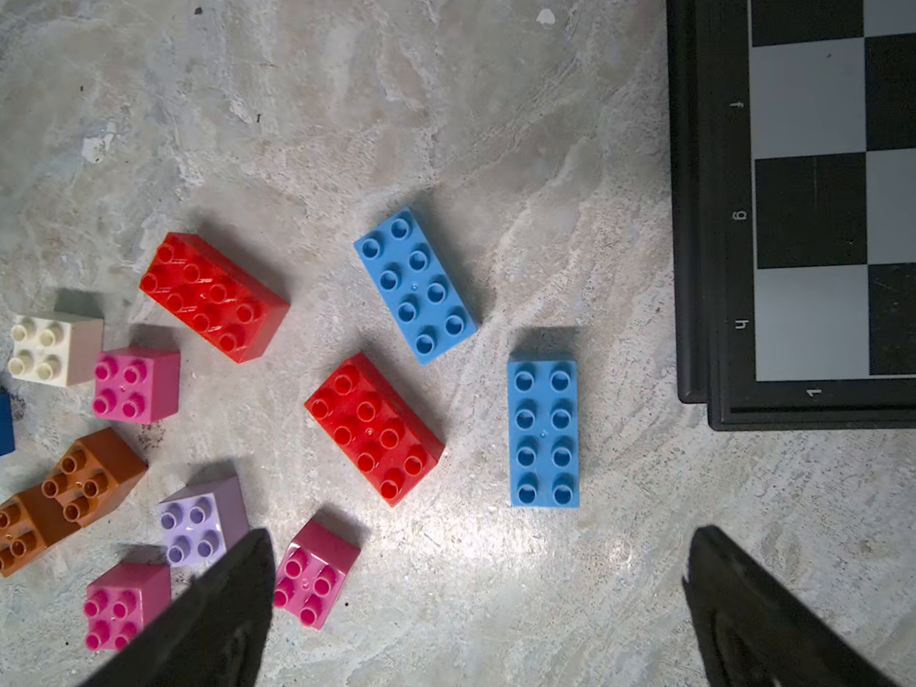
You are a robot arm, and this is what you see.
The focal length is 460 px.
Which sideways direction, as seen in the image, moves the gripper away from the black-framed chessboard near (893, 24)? left
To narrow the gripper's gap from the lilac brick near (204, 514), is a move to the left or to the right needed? left
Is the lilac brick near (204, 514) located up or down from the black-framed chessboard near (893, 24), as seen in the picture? down
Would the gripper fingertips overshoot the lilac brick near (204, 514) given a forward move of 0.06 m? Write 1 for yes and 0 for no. 0
